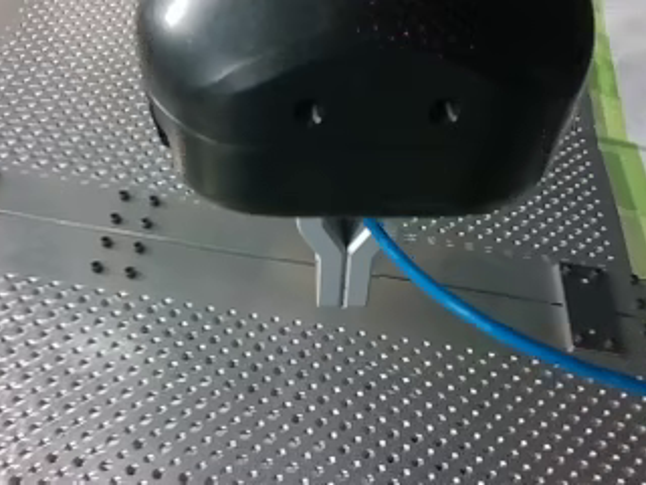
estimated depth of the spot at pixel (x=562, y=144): 0.768 meters
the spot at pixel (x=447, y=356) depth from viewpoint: 0.558 meters
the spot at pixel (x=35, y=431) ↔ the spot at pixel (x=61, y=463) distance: 0.034 meters
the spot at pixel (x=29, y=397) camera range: 0.475 meters
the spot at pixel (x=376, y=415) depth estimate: 0.512 meters
